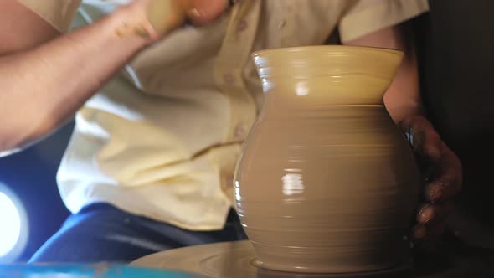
Input: What would you say the width of the wet clay pot near (326,163) is (centimeters)? Reply in plain English.
Output: roughly 21.0 centimetres
Input: In this picture, how far from the camera is the wet clay pot near (326,163) (centimeters)? Reply in plain English.
Output: Depth: 110.9 centimetres.
